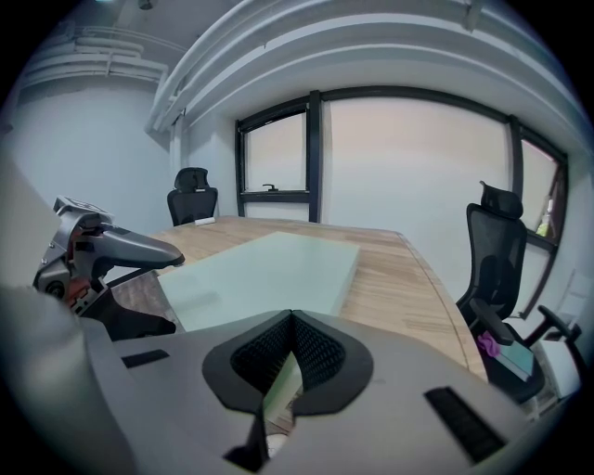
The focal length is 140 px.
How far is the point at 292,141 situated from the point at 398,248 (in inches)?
46.49

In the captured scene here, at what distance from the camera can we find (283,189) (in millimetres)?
1282

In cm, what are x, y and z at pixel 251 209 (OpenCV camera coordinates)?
(-50.5, -33.6, 150.4)

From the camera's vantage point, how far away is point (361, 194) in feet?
3.256

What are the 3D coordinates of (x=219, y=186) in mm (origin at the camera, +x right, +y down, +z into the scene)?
(-794, -536, 1279)

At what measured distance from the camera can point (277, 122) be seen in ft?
3.572

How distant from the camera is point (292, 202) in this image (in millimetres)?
1245

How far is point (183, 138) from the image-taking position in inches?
50.72

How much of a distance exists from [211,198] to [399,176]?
157.6 centimetres

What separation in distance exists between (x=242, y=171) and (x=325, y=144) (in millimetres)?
920

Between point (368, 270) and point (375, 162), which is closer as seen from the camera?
point (368, 270)

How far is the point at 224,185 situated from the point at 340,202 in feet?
3.823

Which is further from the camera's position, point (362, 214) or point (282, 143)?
point (282, 143)

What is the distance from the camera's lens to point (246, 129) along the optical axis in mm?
1236

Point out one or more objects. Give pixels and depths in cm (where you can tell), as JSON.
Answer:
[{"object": "table", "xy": [408, 279], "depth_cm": 27.3}, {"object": "board", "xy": [270, 270]}]

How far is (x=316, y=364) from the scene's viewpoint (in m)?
0.075

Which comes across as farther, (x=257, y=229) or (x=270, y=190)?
(x=270, y=190)

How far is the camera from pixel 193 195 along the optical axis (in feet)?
3.195
